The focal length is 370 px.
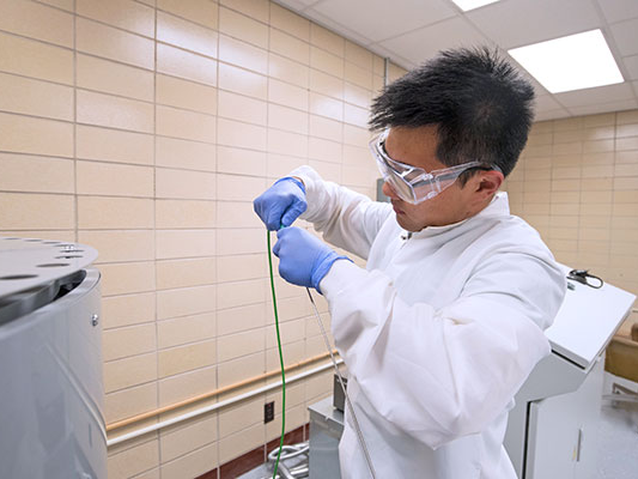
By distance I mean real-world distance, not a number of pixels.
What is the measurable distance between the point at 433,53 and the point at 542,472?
8.62ft

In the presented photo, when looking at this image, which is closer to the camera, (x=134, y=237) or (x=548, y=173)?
(x=134, y=237)

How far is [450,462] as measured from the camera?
78cm

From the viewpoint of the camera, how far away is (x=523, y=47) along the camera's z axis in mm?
2529

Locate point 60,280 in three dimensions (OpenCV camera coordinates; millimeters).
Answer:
(-303, 48, 452)

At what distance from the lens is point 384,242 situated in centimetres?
120

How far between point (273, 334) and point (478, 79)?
73.2 inches

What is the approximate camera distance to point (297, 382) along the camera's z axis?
2.42m

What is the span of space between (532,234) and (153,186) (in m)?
1.56

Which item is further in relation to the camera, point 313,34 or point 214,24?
point 313,34

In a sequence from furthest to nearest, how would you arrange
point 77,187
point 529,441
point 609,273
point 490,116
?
point 609,273
point 77,187
point 529,441
point 490,116

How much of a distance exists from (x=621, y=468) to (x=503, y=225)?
93.6 inches

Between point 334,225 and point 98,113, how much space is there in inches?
42.6

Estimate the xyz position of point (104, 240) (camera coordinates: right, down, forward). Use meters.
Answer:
(-0.90, 0.00, 1.61)

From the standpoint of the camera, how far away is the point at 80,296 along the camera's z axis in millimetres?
424

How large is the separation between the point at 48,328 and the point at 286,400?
2216mm

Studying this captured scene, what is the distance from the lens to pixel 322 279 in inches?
27.9

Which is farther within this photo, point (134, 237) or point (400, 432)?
point (134, 237)

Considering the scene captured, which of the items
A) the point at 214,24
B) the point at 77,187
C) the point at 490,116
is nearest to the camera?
the point at 490,116

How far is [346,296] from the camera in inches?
25.1

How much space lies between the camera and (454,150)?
2.55 feet

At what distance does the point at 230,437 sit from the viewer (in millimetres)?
2081

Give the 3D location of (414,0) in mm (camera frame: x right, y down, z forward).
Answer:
(534, -1325, 2055)
